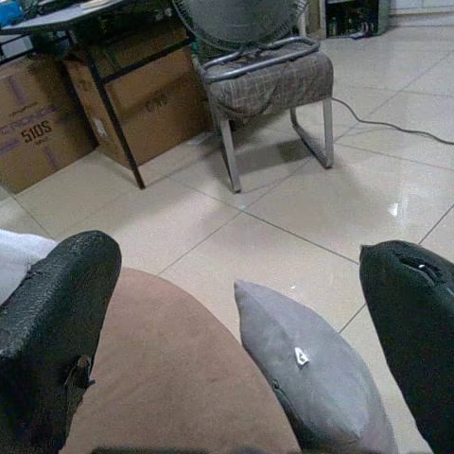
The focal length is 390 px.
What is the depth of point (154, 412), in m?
0.452
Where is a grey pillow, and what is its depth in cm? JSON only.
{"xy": [319, 379], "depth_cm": 46.8}
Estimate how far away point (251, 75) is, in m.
1.220
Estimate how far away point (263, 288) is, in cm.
60.9
